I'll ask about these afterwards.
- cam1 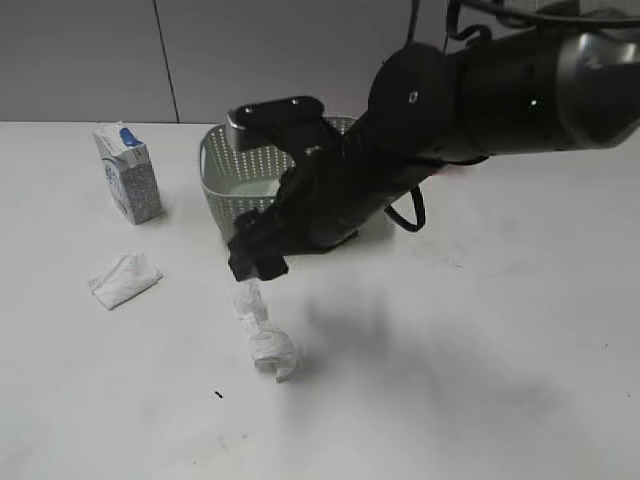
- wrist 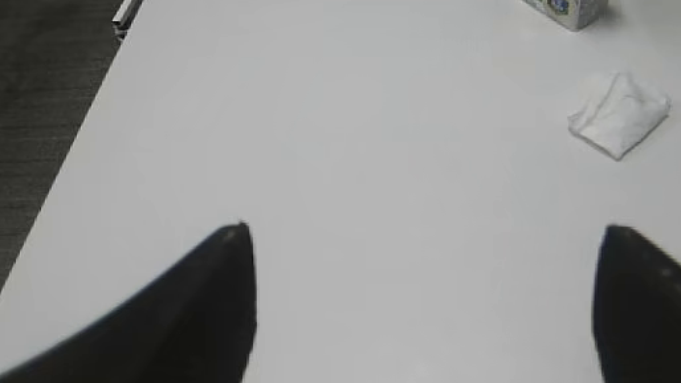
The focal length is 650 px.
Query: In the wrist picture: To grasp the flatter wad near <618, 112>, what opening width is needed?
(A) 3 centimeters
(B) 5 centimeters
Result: B
